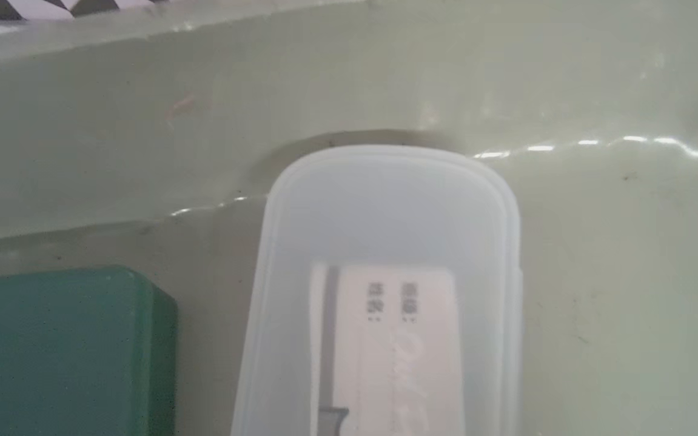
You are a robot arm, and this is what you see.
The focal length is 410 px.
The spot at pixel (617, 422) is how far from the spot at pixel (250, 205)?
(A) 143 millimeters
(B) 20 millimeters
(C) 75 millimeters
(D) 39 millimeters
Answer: A
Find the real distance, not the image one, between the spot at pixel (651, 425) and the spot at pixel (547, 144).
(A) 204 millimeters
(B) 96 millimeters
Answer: B
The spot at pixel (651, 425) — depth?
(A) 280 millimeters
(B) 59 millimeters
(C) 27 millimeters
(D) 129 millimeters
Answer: D
